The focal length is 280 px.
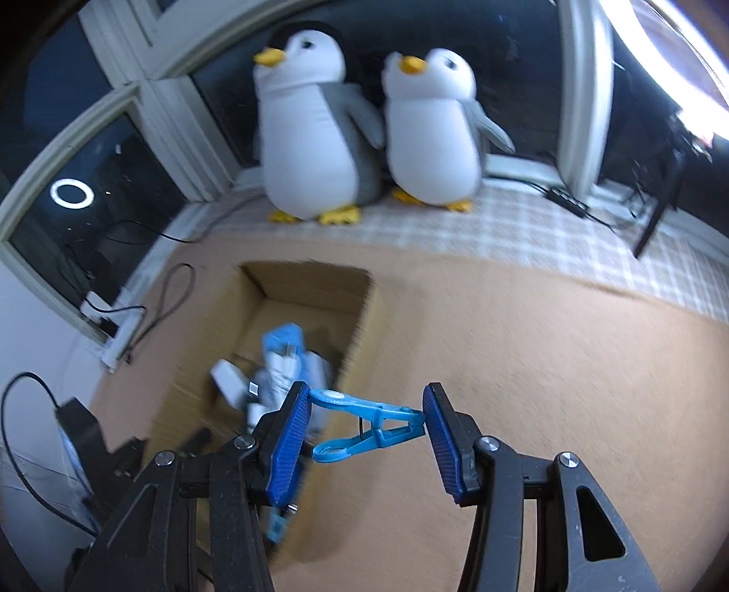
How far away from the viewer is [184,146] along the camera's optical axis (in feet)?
1.408

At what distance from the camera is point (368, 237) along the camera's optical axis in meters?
0.346

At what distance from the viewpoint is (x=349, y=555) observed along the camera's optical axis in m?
0.166

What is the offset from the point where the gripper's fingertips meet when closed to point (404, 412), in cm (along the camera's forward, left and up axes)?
(-2.0, -1.5, -0.3)

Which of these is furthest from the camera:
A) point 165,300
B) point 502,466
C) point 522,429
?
point 165,300

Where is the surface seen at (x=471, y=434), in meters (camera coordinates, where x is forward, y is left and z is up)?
(0.077, -0.033, -0.036)

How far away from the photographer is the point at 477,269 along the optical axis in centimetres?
27.8

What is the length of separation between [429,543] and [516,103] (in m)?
0.506

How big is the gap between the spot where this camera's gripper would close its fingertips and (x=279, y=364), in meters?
0.110

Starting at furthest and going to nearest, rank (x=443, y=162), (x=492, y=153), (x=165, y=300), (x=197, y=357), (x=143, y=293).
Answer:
(x=143, y=293) > (x=165, y=300) > (x=492, y=153) > (x=443, y=162) > (x=197, y=357)

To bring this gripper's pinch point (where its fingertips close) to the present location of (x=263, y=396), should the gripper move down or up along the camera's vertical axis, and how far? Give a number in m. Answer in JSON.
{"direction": "down", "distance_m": 0.033}

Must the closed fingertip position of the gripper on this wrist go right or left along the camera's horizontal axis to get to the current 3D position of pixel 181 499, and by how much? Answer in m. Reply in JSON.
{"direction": "left", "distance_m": 0.051}

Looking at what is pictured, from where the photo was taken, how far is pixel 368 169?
0.337m

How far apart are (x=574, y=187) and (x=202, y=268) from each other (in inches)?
23.48

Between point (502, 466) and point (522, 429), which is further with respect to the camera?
point (522, 429)

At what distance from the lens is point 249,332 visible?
30.3cm

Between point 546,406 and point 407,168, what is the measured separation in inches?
11.62

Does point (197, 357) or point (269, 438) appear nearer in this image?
point (269, 438)

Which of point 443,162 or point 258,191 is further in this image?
point 258,191

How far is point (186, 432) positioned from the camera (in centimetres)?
23.6

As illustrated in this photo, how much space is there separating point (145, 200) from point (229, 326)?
45.7cm

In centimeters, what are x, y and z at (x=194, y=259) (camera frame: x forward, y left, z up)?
(43.9, 31.4, 10.4)

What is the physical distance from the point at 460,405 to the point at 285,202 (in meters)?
0.342

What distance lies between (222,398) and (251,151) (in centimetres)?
52.5

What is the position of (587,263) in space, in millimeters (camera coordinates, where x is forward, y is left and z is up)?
(246, -254, 60)

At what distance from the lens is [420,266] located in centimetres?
29.8

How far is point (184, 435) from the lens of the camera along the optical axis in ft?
0.764
